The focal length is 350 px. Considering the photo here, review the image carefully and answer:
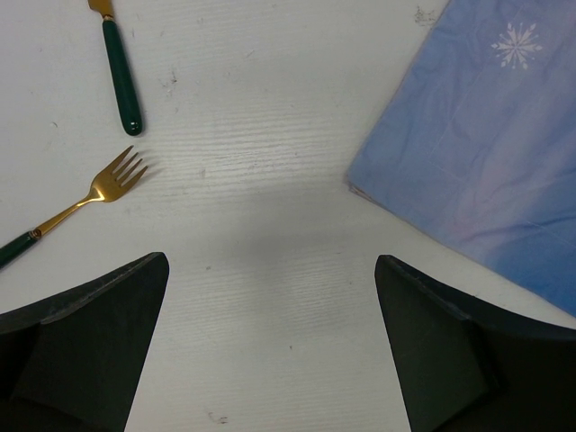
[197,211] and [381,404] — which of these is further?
[381,404]

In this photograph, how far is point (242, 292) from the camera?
0.912ft

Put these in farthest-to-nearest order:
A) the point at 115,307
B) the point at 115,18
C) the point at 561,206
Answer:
the point at 561,206, the point at 115,18, the point at 115,307

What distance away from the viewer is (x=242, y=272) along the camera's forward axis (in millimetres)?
276

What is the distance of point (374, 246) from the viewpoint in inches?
10.88

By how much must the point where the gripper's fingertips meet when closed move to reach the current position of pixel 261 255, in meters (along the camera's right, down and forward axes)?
(-0.012, 0.009, 0.126)

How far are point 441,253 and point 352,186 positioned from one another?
9.0 centimetres

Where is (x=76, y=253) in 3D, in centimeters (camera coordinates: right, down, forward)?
(-16.1, 2.5, 27.1)

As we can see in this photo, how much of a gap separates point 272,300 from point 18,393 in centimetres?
21.8

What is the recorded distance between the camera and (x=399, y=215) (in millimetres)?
273

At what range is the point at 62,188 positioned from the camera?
265 mm

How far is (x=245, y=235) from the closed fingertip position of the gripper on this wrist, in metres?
0.126

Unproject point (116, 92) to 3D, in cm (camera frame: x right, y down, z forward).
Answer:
(-12.1, -9.3, 25.2)

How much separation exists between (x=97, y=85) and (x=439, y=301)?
273 mm

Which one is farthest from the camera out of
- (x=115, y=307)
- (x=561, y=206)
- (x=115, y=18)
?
(x=561, y=206)

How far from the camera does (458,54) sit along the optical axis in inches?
10.27

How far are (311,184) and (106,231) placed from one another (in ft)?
0.532

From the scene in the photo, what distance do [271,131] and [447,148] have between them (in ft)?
0.445

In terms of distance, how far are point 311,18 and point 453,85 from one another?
0.384 feet

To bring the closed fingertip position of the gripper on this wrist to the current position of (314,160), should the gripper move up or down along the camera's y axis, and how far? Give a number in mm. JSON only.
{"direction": "up", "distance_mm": 63}

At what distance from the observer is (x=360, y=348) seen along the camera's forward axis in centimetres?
28.5

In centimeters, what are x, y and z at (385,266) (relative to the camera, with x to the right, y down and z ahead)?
(3.9, 1.7, 13.6)

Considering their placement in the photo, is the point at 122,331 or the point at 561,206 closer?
the point at 122,331

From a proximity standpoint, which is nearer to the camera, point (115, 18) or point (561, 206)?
point (115, 18)

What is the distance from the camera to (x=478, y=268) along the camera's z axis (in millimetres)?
280

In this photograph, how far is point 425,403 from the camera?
0.326ft

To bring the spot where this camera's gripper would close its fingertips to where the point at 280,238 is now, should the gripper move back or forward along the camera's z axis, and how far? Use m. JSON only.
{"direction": "forward", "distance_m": 0.125}
